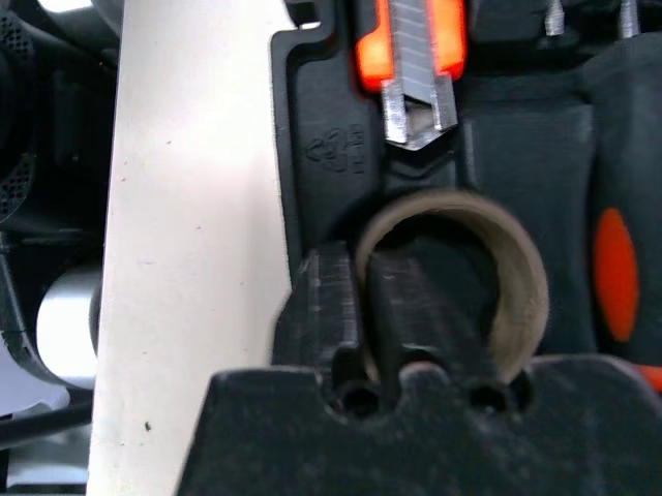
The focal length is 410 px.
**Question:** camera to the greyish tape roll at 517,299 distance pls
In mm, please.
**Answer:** 106 mm

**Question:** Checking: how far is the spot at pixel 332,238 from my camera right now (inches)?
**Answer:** 4.6 in

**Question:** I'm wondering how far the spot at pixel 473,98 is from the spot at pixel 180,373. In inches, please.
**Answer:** 4.5 in

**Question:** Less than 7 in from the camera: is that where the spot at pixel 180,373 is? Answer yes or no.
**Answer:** yes

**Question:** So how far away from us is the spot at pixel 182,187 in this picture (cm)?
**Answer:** 12.9 cm

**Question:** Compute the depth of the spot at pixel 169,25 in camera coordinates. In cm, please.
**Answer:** 13.7 cm

